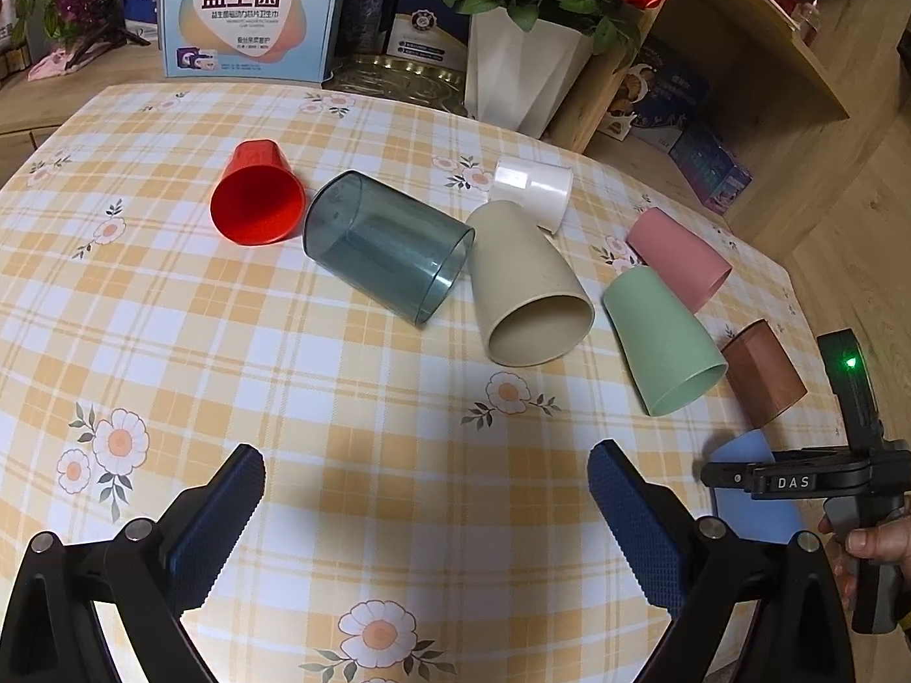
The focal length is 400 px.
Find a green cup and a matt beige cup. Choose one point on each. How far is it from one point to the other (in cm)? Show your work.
Green cup: at (674, 359), depth ≈ 23.2 cm
Matt beige cup: at (532, 277), depth ≈ 22.2 cm
Gap in the image plane ≈ 11.8 cm
Depth gap = 23.2 - 22.2 = 1.0 cm
Straight-line distance = sqrt(gap in the image plane^2 + depth gap^2) = sqrt(11.8^2 + 1.0^2) = 11.8 cm
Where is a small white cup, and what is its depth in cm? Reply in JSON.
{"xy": [536, 186], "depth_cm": 31.2}
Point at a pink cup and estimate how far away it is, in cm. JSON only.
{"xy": [688, 265], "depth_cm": 32.0}
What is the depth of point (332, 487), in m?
0.195
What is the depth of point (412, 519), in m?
0.195
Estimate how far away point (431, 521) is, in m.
0.197
